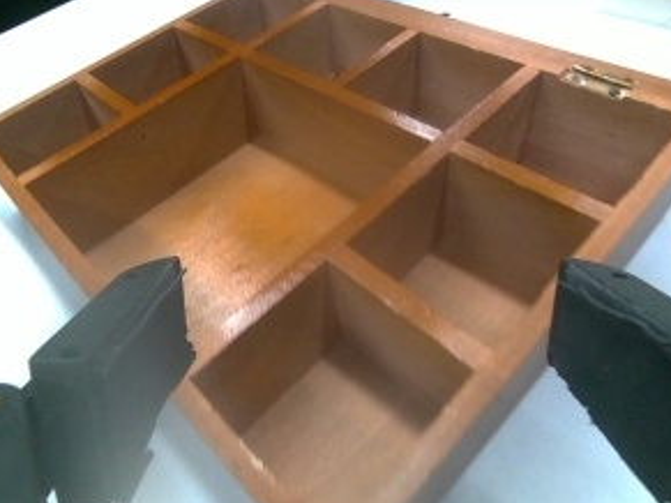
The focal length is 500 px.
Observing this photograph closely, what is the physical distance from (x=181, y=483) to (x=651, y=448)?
5.74 inches

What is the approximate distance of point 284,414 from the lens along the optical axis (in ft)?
0.579

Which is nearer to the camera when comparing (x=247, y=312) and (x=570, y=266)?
(x=570, y=266)

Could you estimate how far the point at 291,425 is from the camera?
6.84 inches

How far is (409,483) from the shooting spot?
0.112 m

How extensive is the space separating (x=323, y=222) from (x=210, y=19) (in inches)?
6.05

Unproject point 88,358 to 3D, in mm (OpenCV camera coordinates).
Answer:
(-32, 14, 63)

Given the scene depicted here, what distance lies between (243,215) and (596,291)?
7.29 inches

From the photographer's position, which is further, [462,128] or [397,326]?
[462,128]

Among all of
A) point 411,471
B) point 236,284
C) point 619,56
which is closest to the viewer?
point 411,471

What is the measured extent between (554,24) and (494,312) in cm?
21.5

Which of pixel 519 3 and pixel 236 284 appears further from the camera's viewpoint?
pixel 519 3

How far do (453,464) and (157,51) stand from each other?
0.260 meters

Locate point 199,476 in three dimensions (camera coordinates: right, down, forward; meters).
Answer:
(-0.047, 0.077, 0.169)

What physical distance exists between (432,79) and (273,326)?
0.516 ft

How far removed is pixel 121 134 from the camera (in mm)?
223

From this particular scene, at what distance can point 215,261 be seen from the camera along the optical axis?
0.746ft

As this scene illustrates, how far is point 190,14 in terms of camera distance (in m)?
0.287

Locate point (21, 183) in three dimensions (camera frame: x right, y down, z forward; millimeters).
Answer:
(-129, -28, 202)

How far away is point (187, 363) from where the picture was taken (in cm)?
9.2

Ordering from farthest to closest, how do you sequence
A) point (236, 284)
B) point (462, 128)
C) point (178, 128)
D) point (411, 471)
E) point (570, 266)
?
point (178, 128), point (236, 284), point (462, 128), point (411, 471), point (570, 266)

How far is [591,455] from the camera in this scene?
0.518ft

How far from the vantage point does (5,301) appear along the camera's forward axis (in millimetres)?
231
